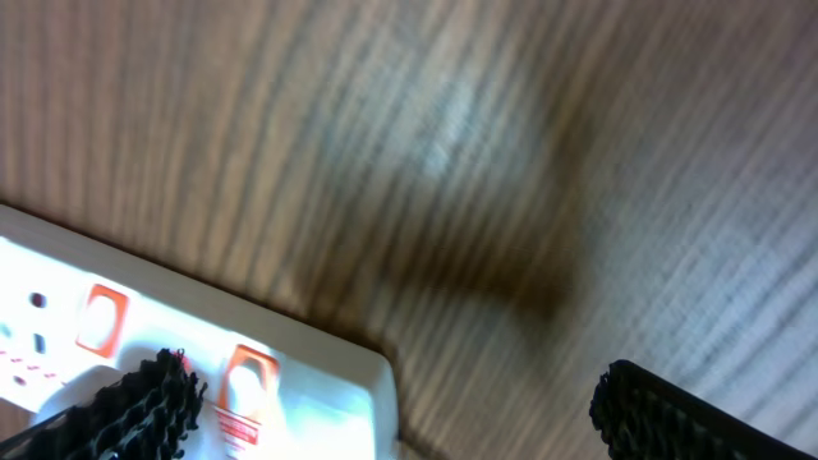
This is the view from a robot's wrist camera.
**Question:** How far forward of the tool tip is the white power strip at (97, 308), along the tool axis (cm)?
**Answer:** About 3.6 cm.

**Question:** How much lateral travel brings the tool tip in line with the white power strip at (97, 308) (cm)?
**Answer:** About 9.8 cm to the left.

